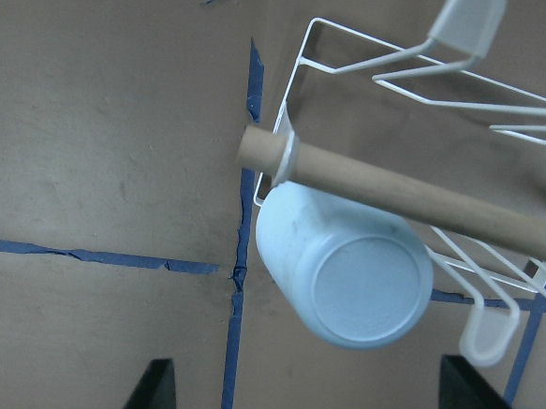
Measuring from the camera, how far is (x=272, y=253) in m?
0.210

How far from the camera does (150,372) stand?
0.134m

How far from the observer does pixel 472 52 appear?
14.8 cm

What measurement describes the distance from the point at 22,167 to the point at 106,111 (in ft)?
0.263

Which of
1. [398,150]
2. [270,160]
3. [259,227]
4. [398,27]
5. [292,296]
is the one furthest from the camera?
[398,150]

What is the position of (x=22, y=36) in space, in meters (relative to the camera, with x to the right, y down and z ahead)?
(-0.173, -0.116, 0.300)

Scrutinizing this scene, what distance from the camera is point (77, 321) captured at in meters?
0.363

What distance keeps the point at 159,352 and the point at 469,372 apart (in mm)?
295

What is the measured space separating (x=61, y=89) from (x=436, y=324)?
338 mm

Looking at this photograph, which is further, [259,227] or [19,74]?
[19,74]

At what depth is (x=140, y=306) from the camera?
356 mm

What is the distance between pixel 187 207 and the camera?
33.0cm

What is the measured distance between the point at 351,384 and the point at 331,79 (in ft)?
0.829

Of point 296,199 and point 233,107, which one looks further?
point 233,107

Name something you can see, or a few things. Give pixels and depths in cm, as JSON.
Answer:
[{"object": "wooden dowel", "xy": [420, 197], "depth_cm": 14.2}]

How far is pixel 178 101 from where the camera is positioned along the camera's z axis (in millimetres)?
308

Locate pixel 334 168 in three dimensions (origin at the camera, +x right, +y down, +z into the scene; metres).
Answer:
(0.020, -0.012, 0.140)

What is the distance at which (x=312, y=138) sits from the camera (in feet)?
1.020
